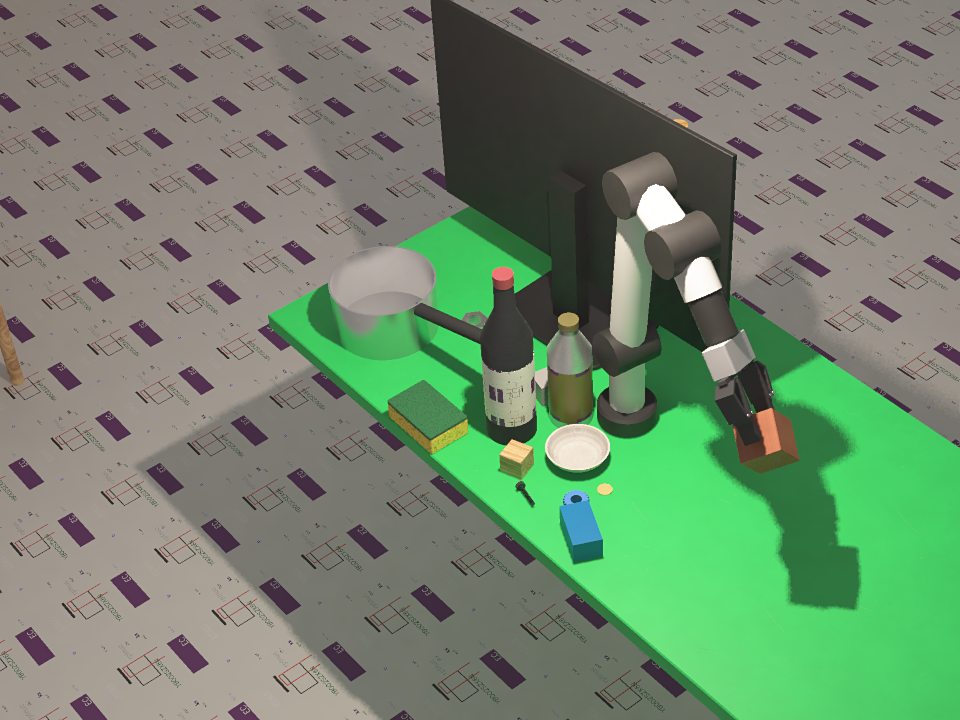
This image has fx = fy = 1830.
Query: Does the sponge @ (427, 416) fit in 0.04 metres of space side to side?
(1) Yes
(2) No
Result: (2)
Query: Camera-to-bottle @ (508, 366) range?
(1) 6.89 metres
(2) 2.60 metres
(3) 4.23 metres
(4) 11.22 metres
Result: (2)
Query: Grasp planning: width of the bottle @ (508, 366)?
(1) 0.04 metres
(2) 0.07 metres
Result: (2)
